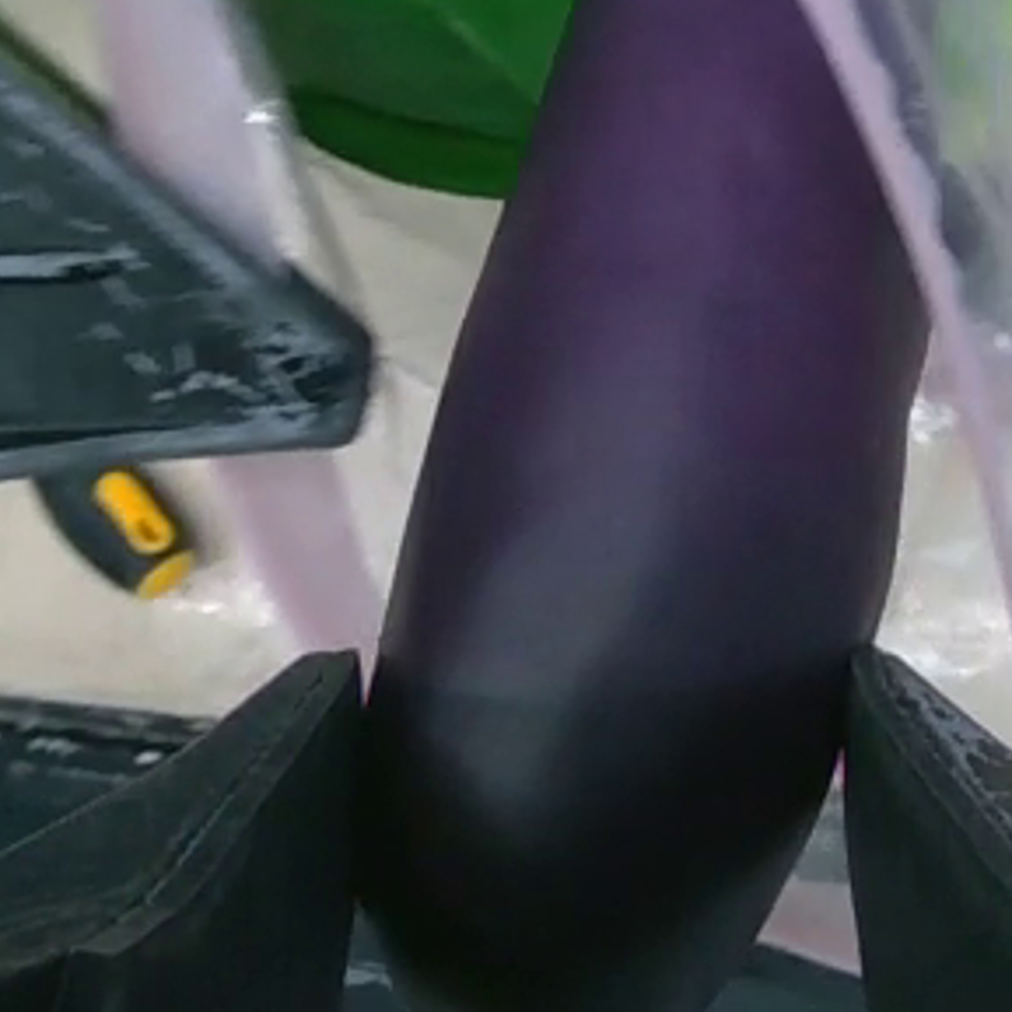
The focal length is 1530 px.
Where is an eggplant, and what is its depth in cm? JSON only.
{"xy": [660, 481], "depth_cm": 13.1}
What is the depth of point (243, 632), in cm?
48.1
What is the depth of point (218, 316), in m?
0.177
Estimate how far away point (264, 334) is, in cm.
17.9
